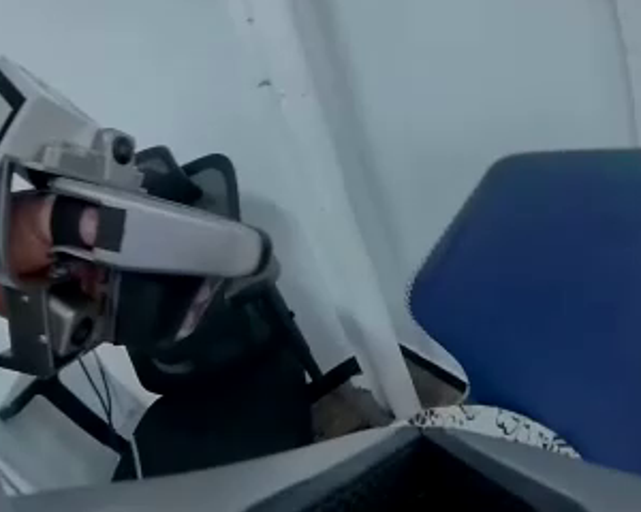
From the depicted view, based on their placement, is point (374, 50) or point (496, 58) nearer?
point (496, 58)

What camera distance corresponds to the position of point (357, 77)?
765mm

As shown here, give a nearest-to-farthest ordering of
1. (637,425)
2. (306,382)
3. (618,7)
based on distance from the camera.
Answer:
1. (637,425)
2. (618,7)
3. (306,382)

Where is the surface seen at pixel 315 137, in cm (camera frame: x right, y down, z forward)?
(-1.8, -24.5, 66.7)

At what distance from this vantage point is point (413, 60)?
0.58 m

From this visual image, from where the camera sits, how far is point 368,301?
785 millimetres

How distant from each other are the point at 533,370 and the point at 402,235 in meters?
0.62

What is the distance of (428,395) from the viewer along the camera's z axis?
39.85 inches

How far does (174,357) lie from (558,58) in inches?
44.06

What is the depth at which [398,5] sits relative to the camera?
54.5cm

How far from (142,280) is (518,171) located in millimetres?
348

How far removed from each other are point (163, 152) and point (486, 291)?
2.750 feet

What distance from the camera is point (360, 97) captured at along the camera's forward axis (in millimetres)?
789

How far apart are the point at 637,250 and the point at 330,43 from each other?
2.792 ft

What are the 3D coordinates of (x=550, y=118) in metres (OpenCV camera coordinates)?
(0.322, -0.213, 0.374)

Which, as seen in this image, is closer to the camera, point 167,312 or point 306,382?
point 167,312

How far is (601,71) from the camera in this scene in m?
0.28

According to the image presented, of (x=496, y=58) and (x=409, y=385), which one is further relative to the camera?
(x=409, y=385)

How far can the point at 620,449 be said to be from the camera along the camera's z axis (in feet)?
0.63

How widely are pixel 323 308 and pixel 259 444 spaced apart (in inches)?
26.70

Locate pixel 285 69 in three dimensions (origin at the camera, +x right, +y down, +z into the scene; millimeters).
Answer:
(-86, -375, 627)

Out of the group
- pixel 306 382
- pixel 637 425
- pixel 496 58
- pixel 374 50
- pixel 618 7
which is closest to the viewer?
pixel 637 425

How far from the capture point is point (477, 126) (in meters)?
0.51
